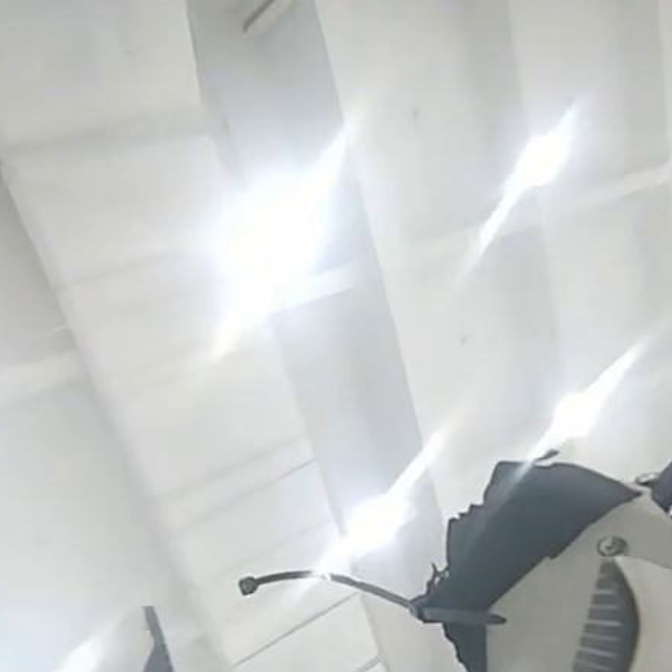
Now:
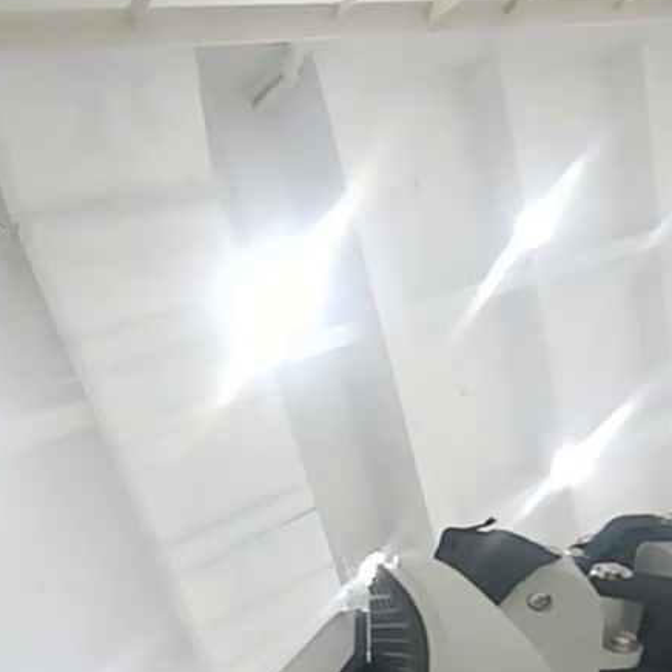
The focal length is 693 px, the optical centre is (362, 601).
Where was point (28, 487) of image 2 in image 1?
[22, 440]
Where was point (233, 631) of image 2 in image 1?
[233, 585]
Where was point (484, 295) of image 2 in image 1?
[487, 236]
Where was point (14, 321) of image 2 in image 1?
[0, 265]
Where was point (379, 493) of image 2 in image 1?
[379, 445]
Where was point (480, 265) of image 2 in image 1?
[482, 205]
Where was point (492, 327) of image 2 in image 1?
[495, 271]
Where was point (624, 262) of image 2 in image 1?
[633, 200]
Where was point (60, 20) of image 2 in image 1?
out of view
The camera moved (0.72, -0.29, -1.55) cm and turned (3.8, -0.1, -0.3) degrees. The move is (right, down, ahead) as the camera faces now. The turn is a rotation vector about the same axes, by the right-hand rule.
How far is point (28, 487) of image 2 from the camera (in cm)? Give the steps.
In image 1: (22, 440)
Lens distortion: small
Without the rotation = (22, 440) rotated by (-3.8, 0.1, 0.3) degrees = (29, 486)
Disparity in x = 29 - 28 = 1 px, too small to triangulate
Depth by eye ~ 407.4 cm
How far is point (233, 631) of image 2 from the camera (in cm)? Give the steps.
In image 1: (233, 585)
Lens distortion: small
Without the rotation = (233, 585) rotated by (-3.8, 0.1, 0.3) degrees = (234, 630)
Disparity in x = 234 - 233 = 1 px, too small to triangulate
Depth by eye ~ 492.4 cm
